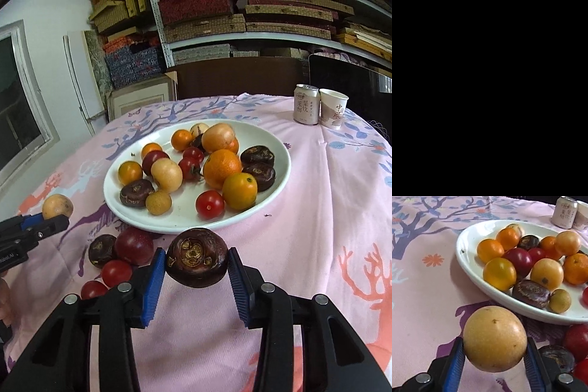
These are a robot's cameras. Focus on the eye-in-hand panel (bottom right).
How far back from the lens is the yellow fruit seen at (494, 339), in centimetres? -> Around 10.0 cm.
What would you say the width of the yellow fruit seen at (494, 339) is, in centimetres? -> Around 3.6 cm.
